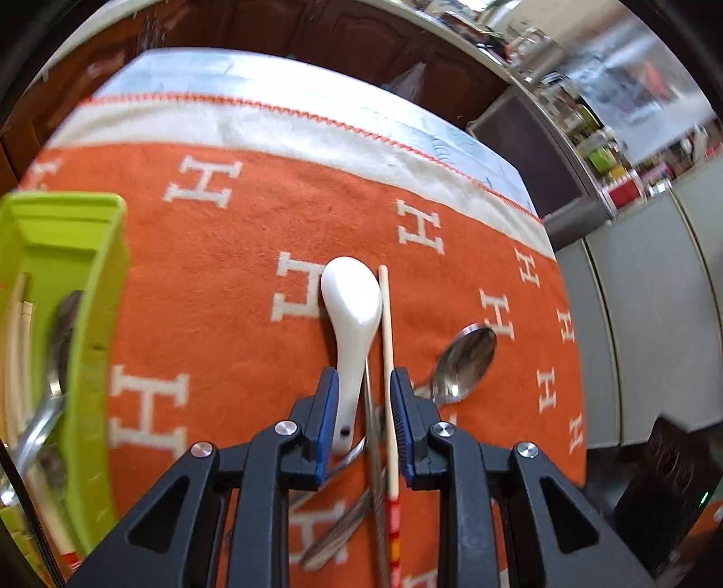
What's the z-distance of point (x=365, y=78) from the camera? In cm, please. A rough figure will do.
75 cm
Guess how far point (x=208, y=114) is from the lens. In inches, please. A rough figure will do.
7 in
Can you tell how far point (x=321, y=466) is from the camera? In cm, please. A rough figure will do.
7 cm
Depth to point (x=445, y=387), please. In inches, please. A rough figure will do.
7 in
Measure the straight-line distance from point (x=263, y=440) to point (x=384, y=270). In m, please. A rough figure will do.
0.14 m
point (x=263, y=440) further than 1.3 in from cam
yes
